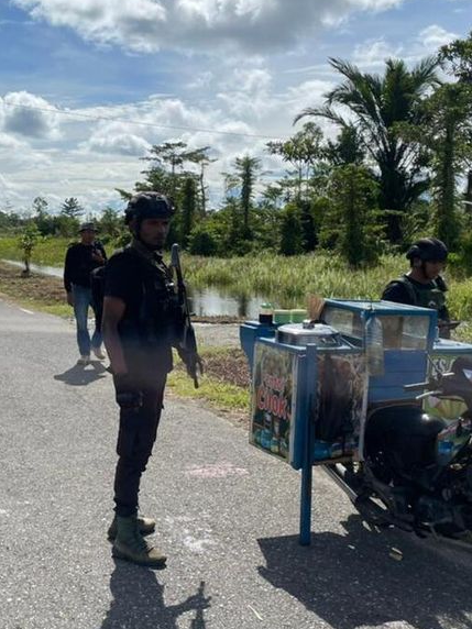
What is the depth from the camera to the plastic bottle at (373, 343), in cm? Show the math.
Edge pixels: (373, 316), (375, 376)
Physical span parallel to the image plane ~ 30.9 cm
Span in pixels = sqrt((375 - 373)**2 + (376 - 316)**2) = 60 px
Focal length ~ 740 px
Distance = focal length * physical span / span in pixels = 740 * 30.9 / 60 = 381.1 cm
